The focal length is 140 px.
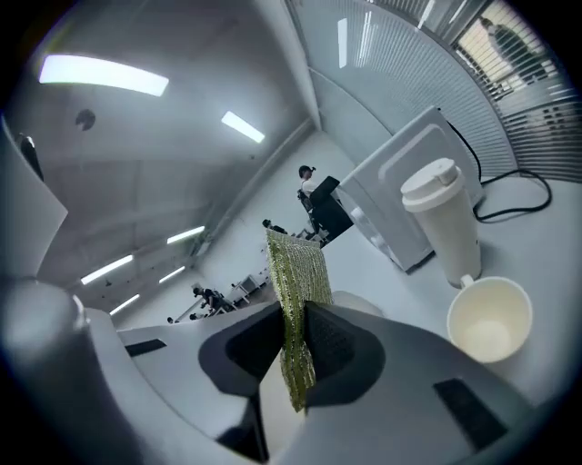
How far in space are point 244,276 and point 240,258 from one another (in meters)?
0.744

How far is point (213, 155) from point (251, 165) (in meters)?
1.185

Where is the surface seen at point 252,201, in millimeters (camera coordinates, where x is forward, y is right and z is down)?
(4379, -1415, -1094)

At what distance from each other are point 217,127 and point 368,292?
3530 mm

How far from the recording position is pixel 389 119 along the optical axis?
3.188 ft

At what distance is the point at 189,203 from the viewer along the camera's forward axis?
10.981 ft

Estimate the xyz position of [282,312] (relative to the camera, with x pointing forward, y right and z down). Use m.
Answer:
(0.092, -0.009, 0.057)

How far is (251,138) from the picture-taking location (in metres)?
2.400

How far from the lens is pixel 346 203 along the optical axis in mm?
318

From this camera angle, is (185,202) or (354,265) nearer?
(354,265)

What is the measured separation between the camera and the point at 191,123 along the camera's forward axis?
1729 mm

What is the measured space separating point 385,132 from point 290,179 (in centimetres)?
293.1

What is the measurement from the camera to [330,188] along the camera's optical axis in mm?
1311

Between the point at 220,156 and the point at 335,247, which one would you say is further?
the point at 220,156

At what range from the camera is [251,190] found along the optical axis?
4.278 metres

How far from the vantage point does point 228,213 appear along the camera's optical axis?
171.93 inches
